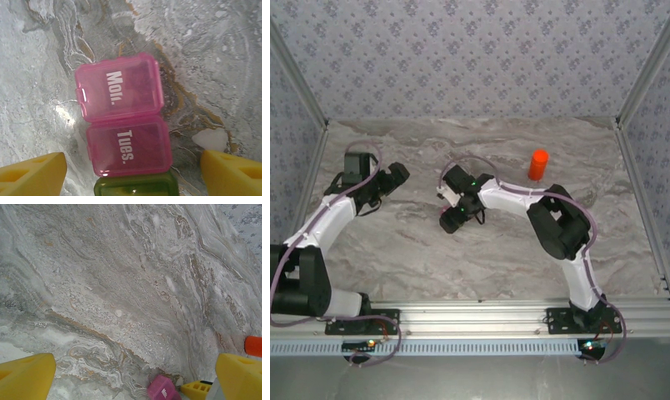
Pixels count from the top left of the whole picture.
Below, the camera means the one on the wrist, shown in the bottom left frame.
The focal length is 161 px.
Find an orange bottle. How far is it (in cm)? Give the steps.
Position in the image: (253, 345)
Edges: (253, 335), (253, 355)
Size in pixels = 355 - 335 = 20 px
Real size ≈ 5.2 cm
Distance from the camera = focal length * real size / size in pixels = 161 * 5.2 / 20 = 41.9 cm
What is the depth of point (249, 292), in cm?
46.5
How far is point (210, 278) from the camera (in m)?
0.35
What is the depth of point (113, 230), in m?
0.23
